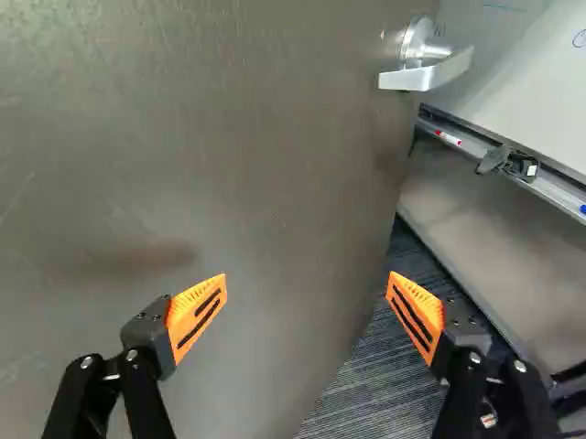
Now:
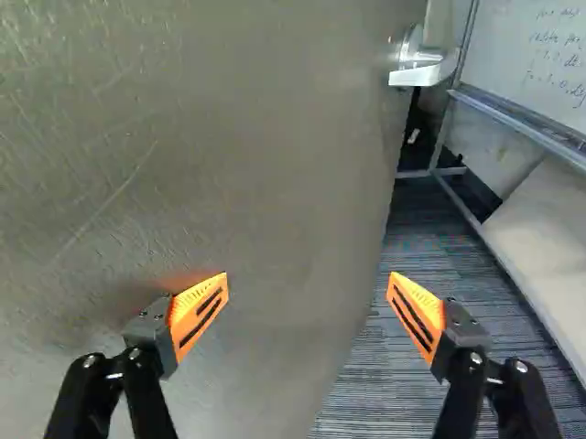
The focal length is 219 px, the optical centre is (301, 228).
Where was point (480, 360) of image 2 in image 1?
on the gripper
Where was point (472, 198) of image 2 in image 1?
hidden
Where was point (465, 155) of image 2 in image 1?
hidden
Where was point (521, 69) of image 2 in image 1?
hidden
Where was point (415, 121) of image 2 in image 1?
hidden
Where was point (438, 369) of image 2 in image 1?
on the gripper
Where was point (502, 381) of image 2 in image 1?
on the gripper
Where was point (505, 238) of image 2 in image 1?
[407, 201]
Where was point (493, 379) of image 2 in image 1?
on the gripper
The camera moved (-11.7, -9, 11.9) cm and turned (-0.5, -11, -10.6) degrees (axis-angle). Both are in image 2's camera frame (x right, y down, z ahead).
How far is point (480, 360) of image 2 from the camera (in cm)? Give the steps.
Same point in image 1: it moves with the camera, so can't triangulate
Depth ~ 10.2 cm
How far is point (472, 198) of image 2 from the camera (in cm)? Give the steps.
Same point in image 1: hidden, so can't triangulate
Depth ~ 156.6 cm
